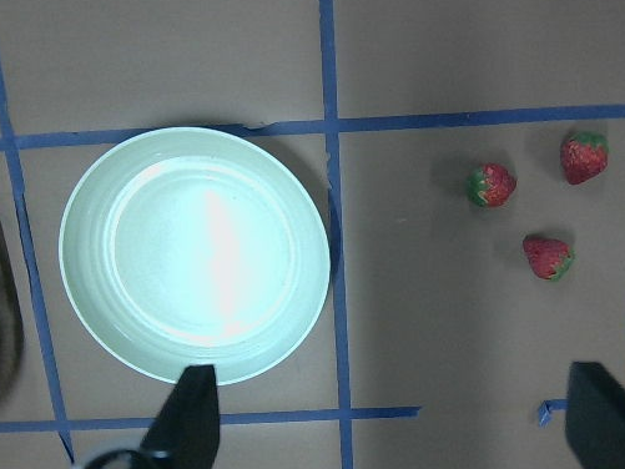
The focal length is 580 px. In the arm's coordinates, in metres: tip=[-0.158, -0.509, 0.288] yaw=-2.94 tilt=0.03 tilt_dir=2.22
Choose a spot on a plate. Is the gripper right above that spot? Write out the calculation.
Plate: pixel (193, 243)
Where the gripper would land: (368, 203)
Offset right in the picture ~ -0.131 m
Offset up in the picture ~ -0.028 m
Picture right, in the arm's axes = (cos(yaw), sin(yaw)) = (cos(-2.94), sin(-2.94)) = (-0.980, -0.200)
Picture up, in the arm's axes = (-sin(yaw), cos(yaw)) = (0.200, -0.980)
Move = offset right * picture right + offset up * picture up = -0.131 * (-0.980, -0.200) + (-0.028) * (0.200, -0.980) = (0.123, 0.054) m
Goal = tip + move = (-0.158, -0.509) + (0.123, 0.054) = (-0.035, -0.455) m
Length of the move = sqrt(0.123**2 + 0.054**2) = 0.134 m
Lined up (within 0.02 m)? 0.134 >= 0.02, so no
